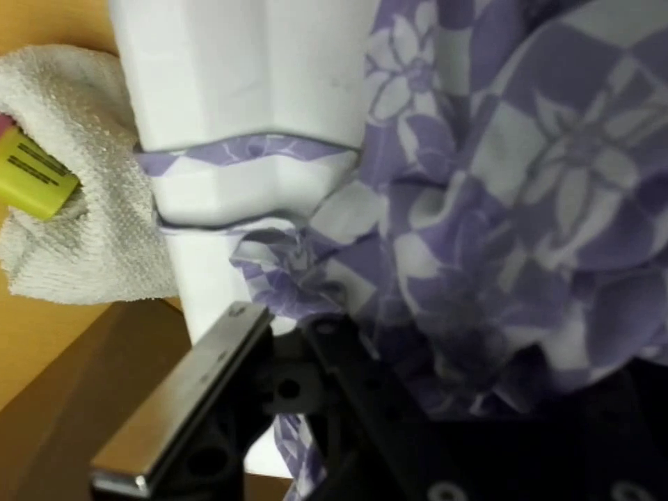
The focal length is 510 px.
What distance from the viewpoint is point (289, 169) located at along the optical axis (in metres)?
0.167

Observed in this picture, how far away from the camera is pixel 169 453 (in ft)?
0.271

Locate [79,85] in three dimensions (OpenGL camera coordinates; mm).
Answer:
(-143, 92, -285)

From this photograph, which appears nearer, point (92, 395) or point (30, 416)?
point (92, 395)

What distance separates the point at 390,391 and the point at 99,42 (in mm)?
296

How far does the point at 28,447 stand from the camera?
1.028 ft

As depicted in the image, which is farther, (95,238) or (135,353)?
(135,353)

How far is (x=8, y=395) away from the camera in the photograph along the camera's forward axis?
538mm

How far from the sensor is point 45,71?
0.273 m

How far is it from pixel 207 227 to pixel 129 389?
0.764ft

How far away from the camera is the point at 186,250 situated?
0.182 metres

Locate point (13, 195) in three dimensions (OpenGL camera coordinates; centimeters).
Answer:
(-19.2, 3.3, -30.3)

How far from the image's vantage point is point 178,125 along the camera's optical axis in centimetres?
15.5

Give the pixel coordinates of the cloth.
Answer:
(580, 173)

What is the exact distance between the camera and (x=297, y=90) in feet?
0.505

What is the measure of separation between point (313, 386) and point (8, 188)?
271mm

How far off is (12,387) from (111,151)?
0.386m

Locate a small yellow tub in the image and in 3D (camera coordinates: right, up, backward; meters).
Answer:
[33,173], at (-0.179, 0.046, -0.302)

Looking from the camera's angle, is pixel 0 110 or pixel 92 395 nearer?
pixel 0 110
